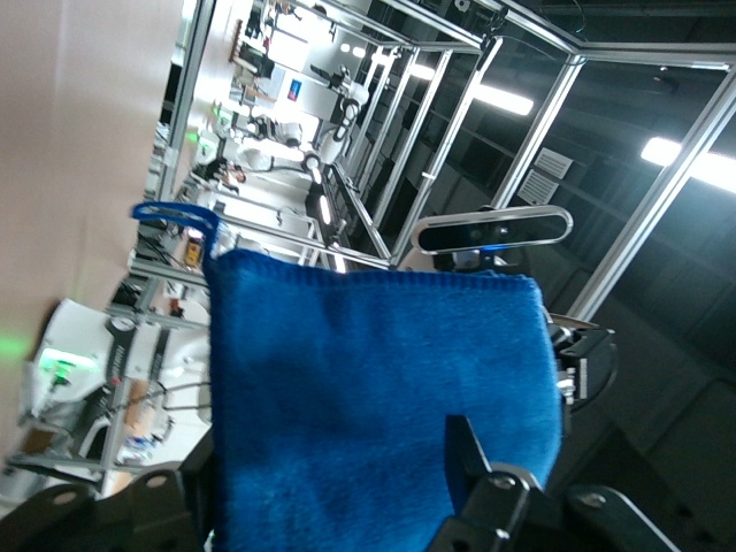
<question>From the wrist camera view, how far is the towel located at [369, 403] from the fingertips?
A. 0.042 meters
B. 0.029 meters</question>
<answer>B</answer>
